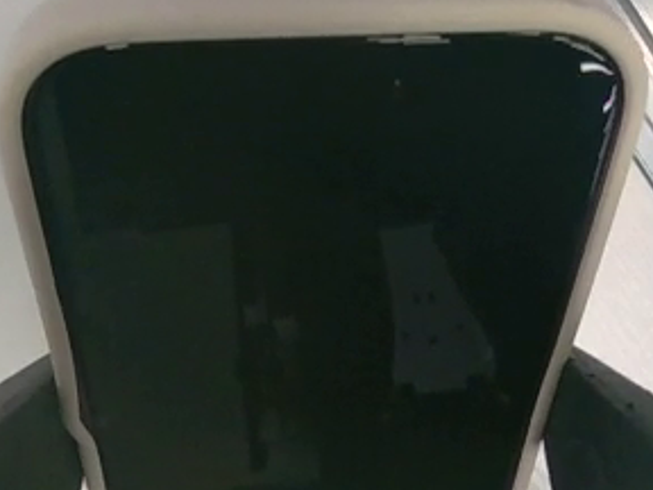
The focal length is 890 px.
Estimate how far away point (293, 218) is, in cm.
11.0
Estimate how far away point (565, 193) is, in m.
0.111
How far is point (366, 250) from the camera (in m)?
0.115
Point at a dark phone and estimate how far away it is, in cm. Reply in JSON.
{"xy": [314, 239], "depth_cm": 11.3}
